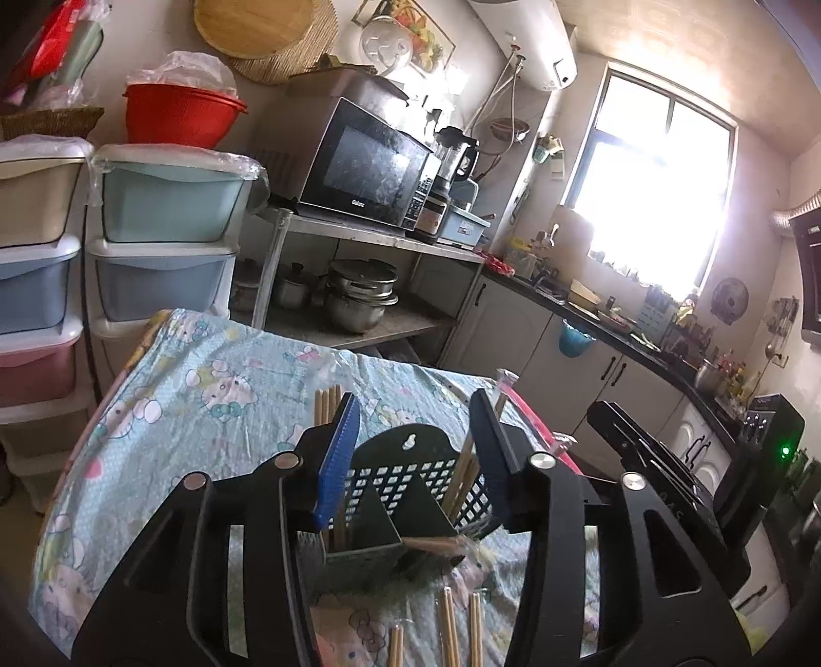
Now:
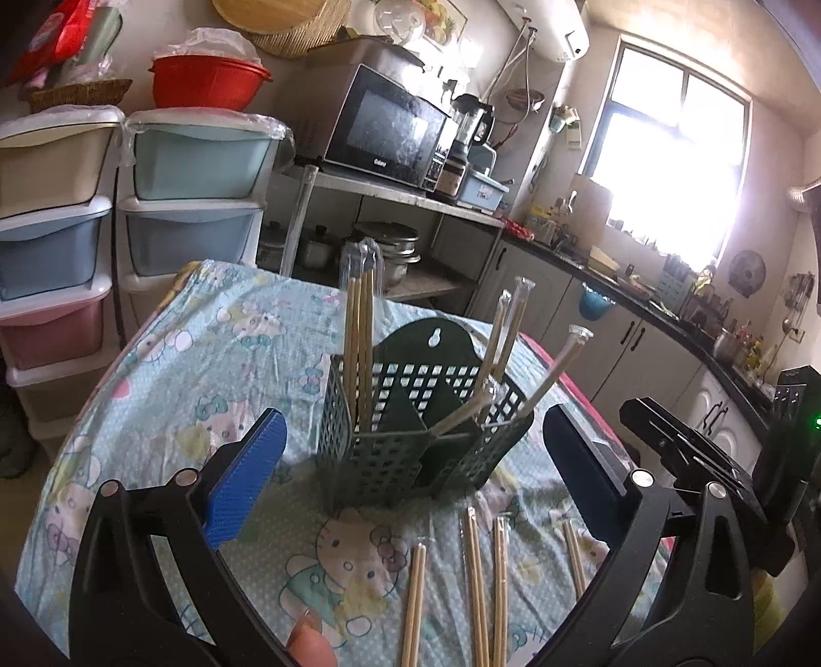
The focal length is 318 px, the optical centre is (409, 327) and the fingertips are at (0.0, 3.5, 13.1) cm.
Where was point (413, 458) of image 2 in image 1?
[388, 561]
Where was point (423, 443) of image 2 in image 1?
[397, 551]
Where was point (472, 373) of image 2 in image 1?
[448, 465]
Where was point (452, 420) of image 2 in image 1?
[426, 527]
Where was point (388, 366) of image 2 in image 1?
[361, 470]
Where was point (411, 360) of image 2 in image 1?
[384, 464]
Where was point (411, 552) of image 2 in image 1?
[389, 633]
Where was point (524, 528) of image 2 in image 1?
[499, 601]
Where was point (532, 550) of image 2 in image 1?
[508, 621]
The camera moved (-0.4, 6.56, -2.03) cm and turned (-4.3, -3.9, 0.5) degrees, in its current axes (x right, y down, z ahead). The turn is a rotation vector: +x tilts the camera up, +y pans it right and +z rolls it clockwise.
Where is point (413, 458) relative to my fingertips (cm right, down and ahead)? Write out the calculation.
In image 1: (388, 561)
Lens distortion: too large to triangulate
Depth by eye ≈ 23.2 cm
Right of the camera ≈ 0.3 cm
Down from the camera ≈ 10.2 cm
Offset = (right, down, depth) - fingertips = (0.3, 10.2, 23.2) - (0.0, 3.5, 13.1) = (0.3, 6.7, 10.1) cm
Between the fingers? no
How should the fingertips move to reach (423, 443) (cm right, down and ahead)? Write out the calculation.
In image 1: (397, 551)
Lens distortion: too large to triangulate
Depth by eye ≈ 22.4 cm
Right of the camera ≈ 1.0 cm
Down from the camera ≈ 8.6 cm
Offset = (right, down, depth) - fingertips = (1.0, 8.6, 22.4) - (0.0, 3.5, 13.1) = (1.0, 5.1, 9.3) cm
Between the fingers? no
